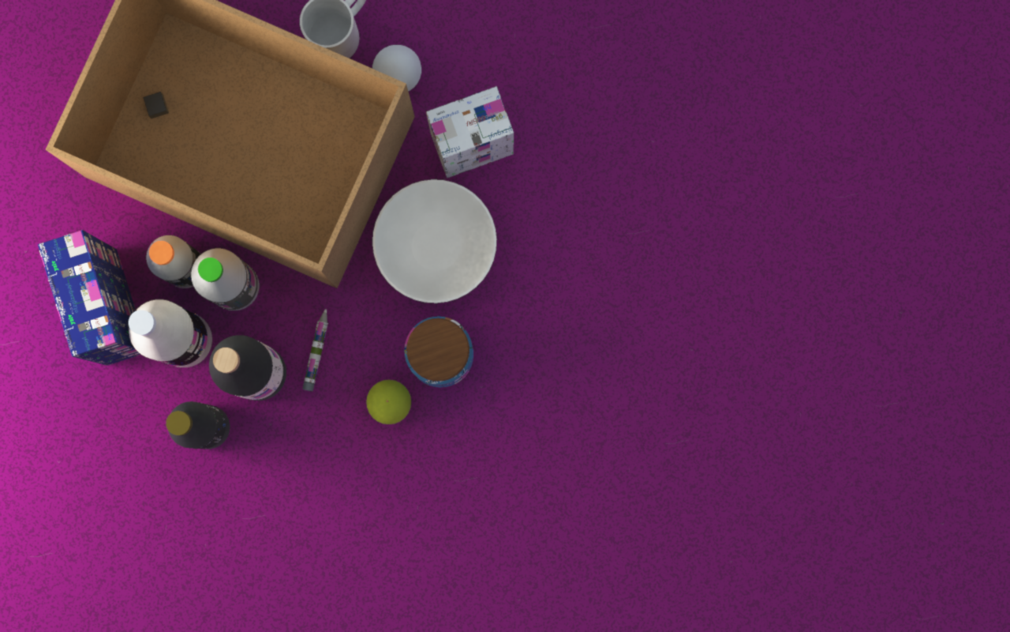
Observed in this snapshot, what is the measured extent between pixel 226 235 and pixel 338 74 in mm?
258

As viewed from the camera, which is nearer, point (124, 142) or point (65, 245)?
point (65, 245)

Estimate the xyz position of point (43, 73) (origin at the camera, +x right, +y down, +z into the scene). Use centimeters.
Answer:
(-63.8, -33.4, 254.4)

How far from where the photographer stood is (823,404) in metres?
2.51

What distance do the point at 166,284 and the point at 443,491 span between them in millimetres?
473

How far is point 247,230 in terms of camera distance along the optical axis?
2.52 meters

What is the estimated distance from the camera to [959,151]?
2.54 meters

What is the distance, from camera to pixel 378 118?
99.85 inches

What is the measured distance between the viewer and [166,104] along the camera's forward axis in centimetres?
253.3

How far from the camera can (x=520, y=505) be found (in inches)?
98.27

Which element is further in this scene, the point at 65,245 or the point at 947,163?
the point at 947,163

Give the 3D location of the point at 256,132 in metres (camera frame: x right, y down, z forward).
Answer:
(-0.343, -0.252, 2.534)

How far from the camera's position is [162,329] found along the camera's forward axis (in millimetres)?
2270

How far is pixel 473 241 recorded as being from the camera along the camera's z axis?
8.245ft

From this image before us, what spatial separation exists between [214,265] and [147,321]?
13.4 centimetres

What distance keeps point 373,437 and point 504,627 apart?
1.023 feet
